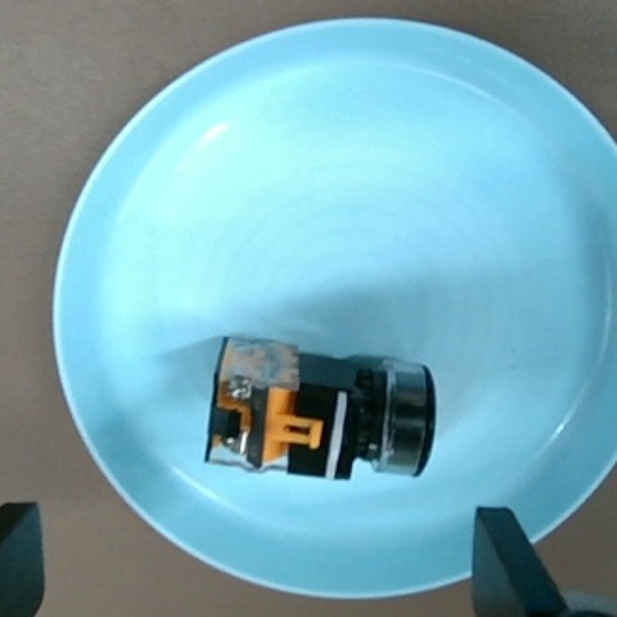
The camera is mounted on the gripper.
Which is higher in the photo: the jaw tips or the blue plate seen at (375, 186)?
the blue plate seen at (375, 186)
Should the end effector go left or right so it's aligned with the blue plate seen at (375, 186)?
right
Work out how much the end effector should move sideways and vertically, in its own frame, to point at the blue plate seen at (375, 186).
right: 1.3 in, up: 3.2 in
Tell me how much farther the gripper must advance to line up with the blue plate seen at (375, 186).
2.7 in
